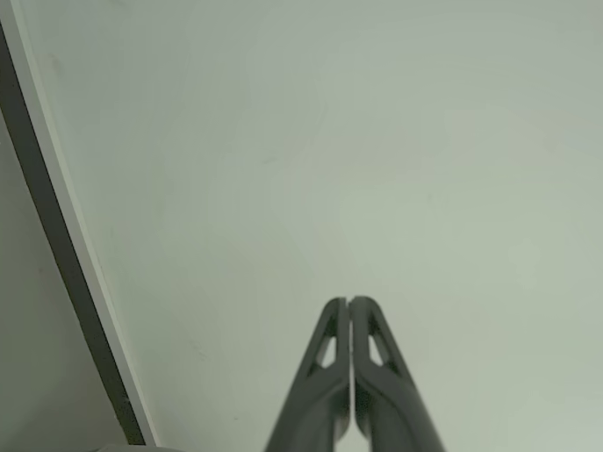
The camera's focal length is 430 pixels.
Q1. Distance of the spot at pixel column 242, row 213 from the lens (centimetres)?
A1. 68.5cm

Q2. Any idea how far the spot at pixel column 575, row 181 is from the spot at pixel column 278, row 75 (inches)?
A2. 17.7in

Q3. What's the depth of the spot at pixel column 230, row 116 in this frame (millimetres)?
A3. 625mm

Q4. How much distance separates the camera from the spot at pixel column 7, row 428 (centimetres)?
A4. 63.6cm

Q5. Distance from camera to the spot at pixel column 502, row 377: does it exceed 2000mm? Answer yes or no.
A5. No

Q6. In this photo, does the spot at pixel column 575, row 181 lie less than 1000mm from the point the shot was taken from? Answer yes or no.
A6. Yes

